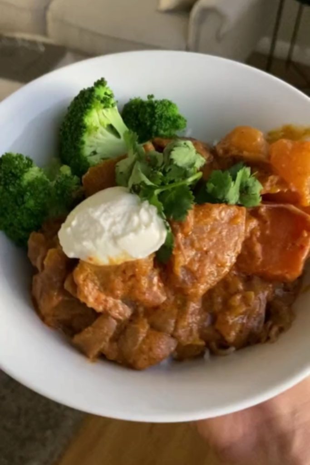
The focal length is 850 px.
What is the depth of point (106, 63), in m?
0.450
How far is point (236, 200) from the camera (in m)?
0.395
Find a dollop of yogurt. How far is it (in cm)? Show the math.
Location: (112, 229)
Endpoints: (58, 234), (164, 223)
Size in the image = √((164 − 58)² + (234 − 223)²) = 107 px
Physical size ≈ 4.7 cm
Distance from the camera = focal length × physical size / size in the image = 850 × 4.7 / 107 = 37.3 cm
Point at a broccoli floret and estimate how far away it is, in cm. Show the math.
Location: (91, 129)
Endpoints: (79, 175), (104, 80)
Size in the image = √((104 − 79)² + (175 − 80)²) = 98 px
Physical size ≈ 5.0 cm
Distance from the camera = focal length × physical size / size in the image = 850 × 5.0 / 98 = 43.4 cm
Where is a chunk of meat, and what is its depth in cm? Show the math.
Location: (120, 286)
Endpoints: (77, 286), (163, 286)
Size in the image = 163 − 77 = 86 px
Physical size ≈ 3.9 cm
Distance from the camera = focal length × physical size / size in the image = 850 × 3.9 / 86 = 38.5 cm
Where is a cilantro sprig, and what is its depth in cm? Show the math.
Location: (162, 179)
Endpoints: (132, 132), (170, 254)
Size in the image = √((170 − 132)² + (254 − 132)²) = 128 px
Physical size ≈ 5.8 cm
Distance from the camera = focal length × physical size / size in the image = 850 × 5.8 / 128 = 38.5 cm
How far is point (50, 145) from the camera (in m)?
0.448
